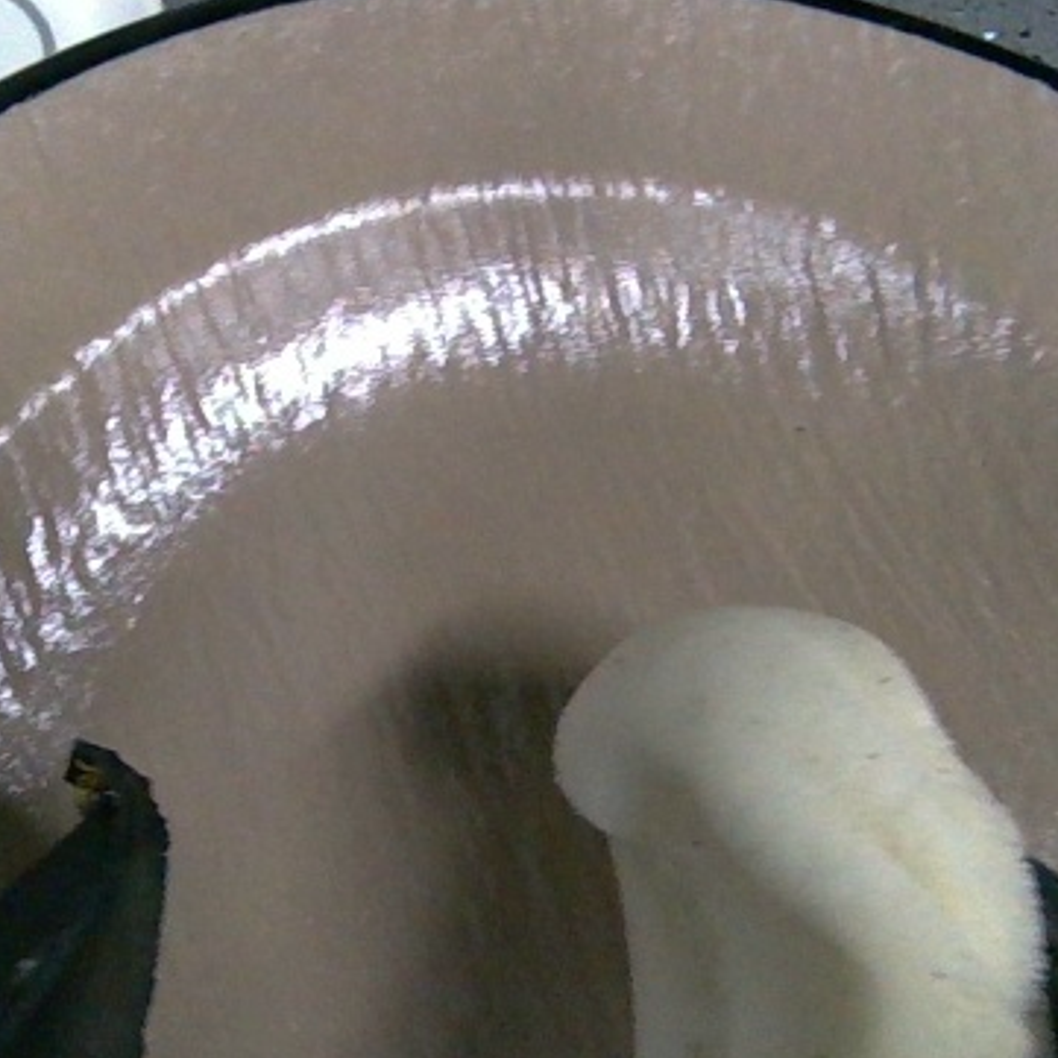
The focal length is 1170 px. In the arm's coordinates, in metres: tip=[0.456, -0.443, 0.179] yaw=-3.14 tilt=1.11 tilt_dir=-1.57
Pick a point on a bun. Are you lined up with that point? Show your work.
Bun: pixel (810, 945)
Spot straight below the gripper: (497, 882)
Offset right in the image ≈ 0.017 m
Offset up in the image ≈ -0.017 m
Image right, in the arm's axes = (cos(yaw), sin(yaw)) = (cos(-3.14), sin(-3.14)) = (-1.000, -0.002)
Image up, in the arm's axes = (-sin(yaw), cos(yaw)) = (0.002, -1.000)
Move = offset right × image right + offset up × image up = 0.017 × (-1.000, -0.002) + (-0.017) × (0.002, -1.000) = (-0.017, 0.017) m
New position = tip + move = (0.456, -0.443) + (-0.017, 0.017) = (0.439, -0.426) m
Distance to move = √((-0.017)² + 0.017²) = 0.024 m
Lined up (within 0.02 m)? 0.024 ≥ 0.02, so no
